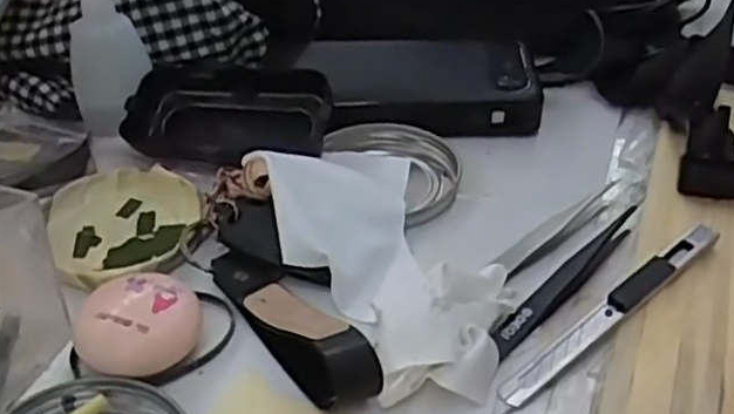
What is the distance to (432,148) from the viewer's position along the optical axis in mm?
430

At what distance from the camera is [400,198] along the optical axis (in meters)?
0.382

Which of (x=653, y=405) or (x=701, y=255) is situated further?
(x=701, y=255)

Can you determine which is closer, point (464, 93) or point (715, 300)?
point (715, 300)

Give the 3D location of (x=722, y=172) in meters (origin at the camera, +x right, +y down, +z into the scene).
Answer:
(0.166, -0.016, 0.382)

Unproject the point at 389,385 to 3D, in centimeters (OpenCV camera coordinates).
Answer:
(0.8, 6.5, 29.2)

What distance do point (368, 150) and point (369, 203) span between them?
66mm

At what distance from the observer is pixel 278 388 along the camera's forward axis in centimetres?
30.6

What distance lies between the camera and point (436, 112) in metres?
0.430

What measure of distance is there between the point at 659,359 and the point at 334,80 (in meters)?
0.224

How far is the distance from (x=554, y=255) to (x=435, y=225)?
2.23 inches

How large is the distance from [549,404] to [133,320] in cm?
15.9

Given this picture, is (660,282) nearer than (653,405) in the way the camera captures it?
No

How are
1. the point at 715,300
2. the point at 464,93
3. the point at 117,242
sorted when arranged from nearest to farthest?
the point at 715,300 → the point at 117,242 → the point at 464,93

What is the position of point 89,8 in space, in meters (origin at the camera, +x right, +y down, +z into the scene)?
(-0.145, -0.104, 0.415)

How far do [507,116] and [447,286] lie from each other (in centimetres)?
15.1

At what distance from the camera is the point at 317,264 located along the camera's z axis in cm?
33.8

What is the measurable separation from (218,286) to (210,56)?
0.550 feet

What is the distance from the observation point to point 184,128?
437 mm

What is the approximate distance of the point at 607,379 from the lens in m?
0.308

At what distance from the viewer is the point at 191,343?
311 millimetres

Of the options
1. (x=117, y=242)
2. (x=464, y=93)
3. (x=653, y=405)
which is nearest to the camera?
(x=653, y=405)

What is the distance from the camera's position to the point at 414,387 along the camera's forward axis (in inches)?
11.59
